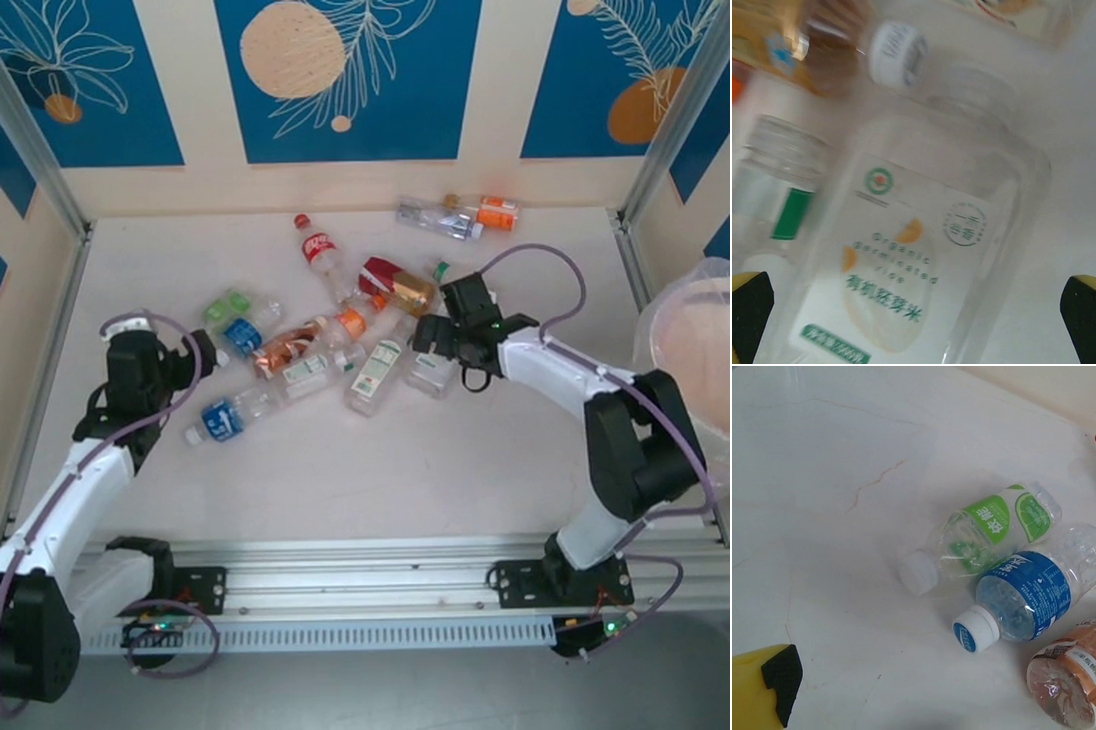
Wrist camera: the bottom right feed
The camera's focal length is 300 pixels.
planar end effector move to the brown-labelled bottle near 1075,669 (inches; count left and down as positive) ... -3.5, 3.7
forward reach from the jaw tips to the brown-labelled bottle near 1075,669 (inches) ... 3.2
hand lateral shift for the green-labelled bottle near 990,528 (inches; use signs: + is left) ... -1.4
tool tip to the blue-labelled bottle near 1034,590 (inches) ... 5.4
